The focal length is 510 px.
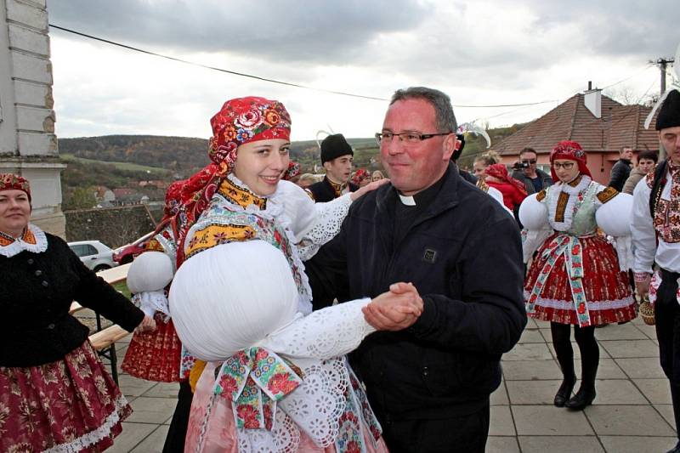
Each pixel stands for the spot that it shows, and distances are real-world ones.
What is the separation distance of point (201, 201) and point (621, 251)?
352 cm

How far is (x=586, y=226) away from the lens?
422cm

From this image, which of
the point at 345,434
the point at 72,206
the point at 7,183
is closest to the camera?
the point at 345,434

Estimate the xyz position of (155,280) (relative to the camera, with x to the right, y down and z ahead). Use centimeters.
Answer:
(-99, 29, 274)

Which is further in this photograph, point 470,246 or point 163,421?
point 163,421

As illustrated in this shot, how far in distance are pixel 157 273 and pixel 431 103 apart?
65.4 inches

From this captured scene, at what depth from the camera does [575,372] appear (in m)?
4.88

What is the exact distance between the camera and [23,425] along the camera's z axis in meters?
2.80

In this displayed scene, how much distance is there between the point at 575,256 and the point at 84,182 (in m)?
30.1

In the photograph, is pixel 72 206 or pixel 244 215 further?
pixel 72 206

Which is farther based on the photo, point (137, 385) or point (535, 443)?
point (137, 385)

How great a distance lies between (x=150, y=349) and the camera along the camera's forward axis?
3.24 meters

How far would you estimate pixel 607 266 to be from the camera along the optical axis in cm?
412

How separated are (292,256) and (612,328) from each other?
5.49 meters

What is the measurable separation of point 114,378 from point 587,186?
4548mm

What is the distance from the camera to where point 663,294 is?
3.20m

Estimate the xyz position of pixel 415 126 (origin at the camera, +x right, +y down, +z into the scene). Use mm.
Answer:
(295, -394, 2014)

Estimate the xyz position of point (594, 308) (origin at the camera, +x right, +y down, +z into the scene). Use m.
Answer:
(2.01, 0.65, 4.04)

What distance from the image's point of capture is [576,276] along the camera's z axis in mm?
4098

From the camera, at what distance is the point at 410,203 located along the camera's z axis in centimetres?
213

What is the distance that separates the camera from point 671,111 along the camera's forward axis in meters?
3.01

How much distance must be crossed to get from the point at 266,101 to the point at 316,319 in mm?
902

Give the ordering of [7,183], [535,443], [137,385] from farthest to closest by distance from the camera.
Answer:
[137,385] → [535,443] → [7,183]
